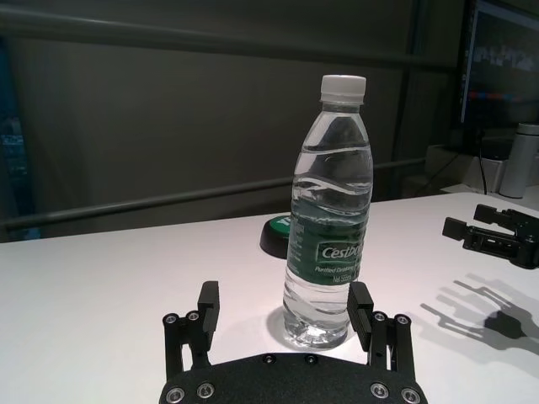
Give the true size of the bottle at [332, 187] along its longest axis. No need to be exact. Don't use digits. twenty-three centimetres
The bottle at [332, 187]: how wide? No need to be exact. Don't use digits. six centimetres
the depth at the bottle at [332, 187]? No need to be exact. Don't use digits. twenty-five centimetres
